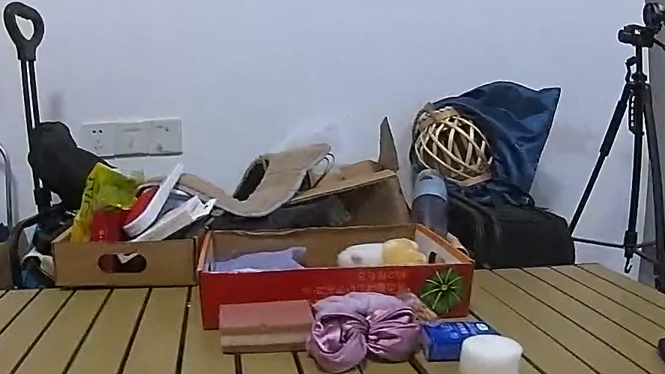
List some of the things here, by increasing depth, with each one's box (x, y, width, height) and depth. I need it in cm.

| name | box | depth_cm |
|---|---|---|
| blue box | [422, 321, 76, 40] | 54.1 |
| purple satin scrunchie | [307, 292, 114, 81] | 54.9 |
| brown rectangular block | [220, 331, 88, 23] | 57.9 |
| red cardboard box | [197, 223, 277, 107] | 63.6 |
| green succulent plant | [419, 269, 47, 46] | 64.7 |
| woven rattan ball | [413, 107, 79, 78] | 123.5 |

